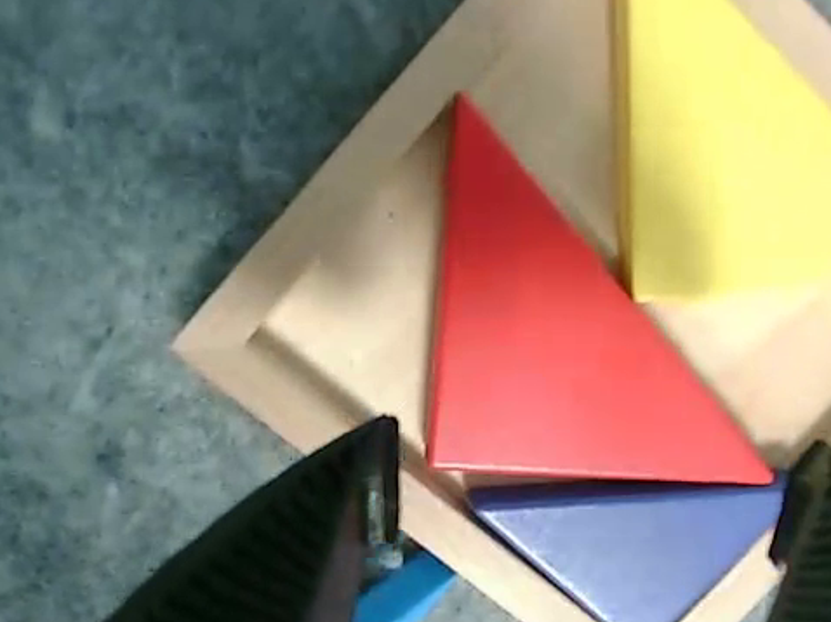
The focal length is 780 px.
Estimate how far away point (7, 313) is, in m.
0.146
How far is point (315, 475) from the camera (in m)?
0.106
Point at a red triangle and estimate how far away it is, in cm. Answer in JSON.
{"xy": [557, 381], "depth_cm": 15.0}
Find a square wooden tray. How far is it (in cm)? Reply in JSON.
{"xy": [313, 336], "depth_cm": 15.1}
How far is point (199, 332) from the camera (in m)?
0.146
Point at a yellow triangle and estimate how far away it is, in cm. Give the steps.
Position in the image: (753, 190)
Edges: (624, 259), (807, 84)
Apparent size = √((807 − 624)² + (259 − 84)²) = 253 px
Actual size ≈ 4.6 cm
Distance from the camera = focal length × actual size / apparent size = 780 × 4.6 / 253 = 14.2 cm
